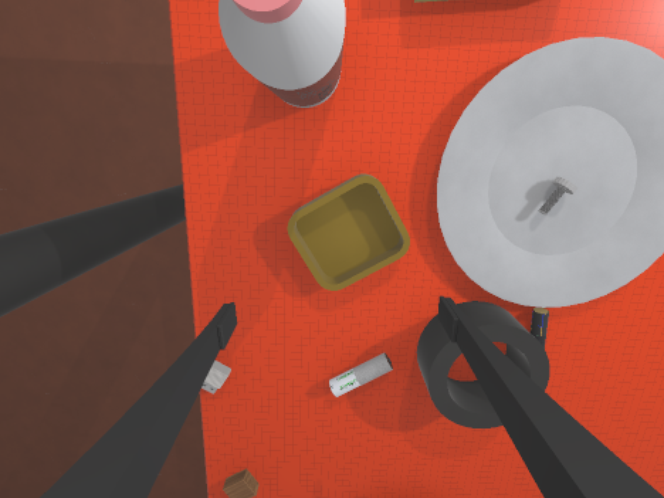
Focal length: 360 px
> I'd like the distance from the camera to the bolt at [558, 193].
0.310 m
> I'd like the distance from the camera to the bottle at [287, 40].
0.154 m
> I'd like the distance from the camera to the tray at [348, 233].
0.334 m
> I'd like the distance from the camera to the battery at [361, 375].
0.361 m
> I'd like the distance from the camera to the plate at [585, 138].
0.308 m
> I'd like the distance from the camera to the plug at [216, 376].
0.368 m
